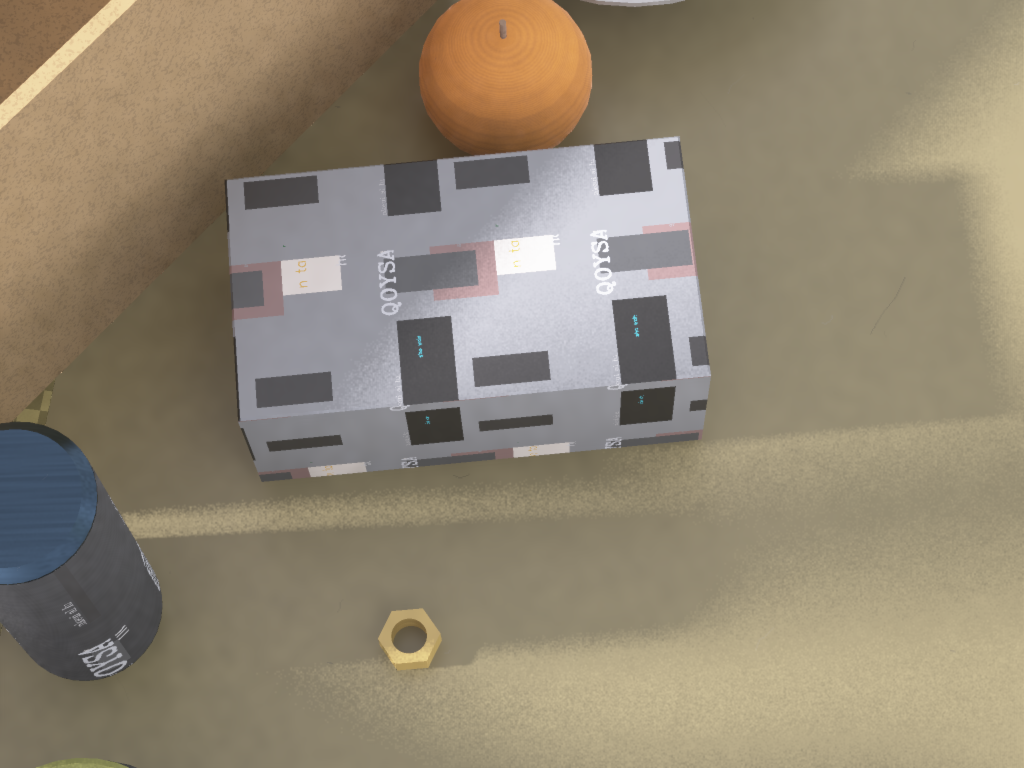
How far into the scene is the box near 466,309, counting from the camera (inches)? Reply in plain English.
The box near 466,309 lies at roughly 32.7 in from the camera.
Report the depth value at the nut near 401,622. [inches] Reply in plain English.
Seen from the camera, the nut near 401,622 lies at a depth of 33.7 in.
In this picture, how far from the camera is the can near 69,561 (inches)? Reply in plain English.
Seen from the camera, the can near 69,561 lies at a depth of 29.1 in.
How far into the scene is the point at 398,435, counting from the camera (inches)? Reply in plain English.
As far as I can tell, the point at 398,435 is 33.4 in from the camera.
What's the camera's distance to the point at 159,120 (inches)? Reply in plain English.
The point at 159,120 is at a depth of 32.6 in.
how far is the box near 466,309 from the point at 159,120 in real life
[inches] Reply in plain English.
Straight-line distance, the point at 159,120 to the box near 466,309: 4.9 in.
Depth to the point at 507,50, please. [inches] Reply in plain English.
The scene depth at the point at 507,50 is 34.5 in.
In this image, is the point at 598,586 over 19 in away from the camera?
Yes
